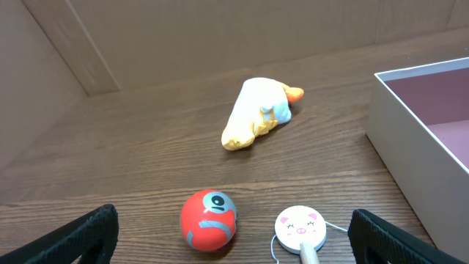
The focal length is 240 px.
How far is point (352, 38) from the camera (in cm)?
53.9
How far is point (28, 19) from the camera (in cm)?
55.3
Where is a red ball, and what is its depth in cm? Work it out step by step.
Location: (209, 213)
Endpoints: (180, 220), (237, 220)
Apparent size = 237 - 180 = 57 px
True size ≈ 5.5 cm
Depth = focal length · true size / apparent size = 240 · 5.5 / 57 = 23.2 cm
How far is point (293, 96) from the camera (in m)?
0.379
